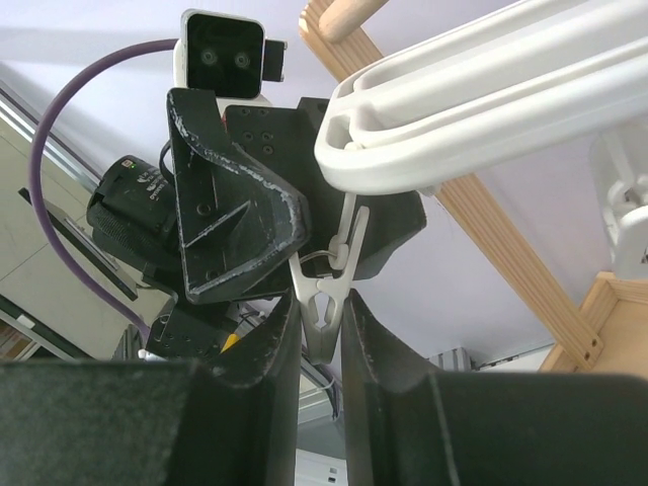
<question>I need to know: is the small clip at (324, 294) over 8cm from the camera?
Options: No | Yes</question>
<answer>Yes</answer>
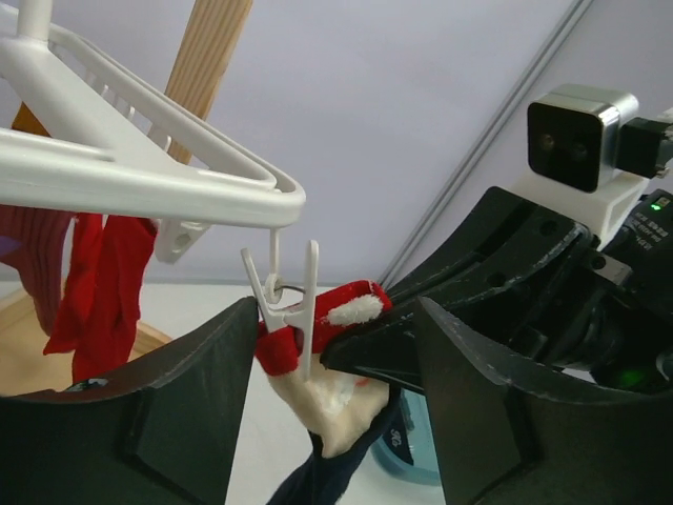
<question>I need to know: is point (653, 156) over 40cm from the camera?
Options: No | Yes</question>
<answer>No</answer>
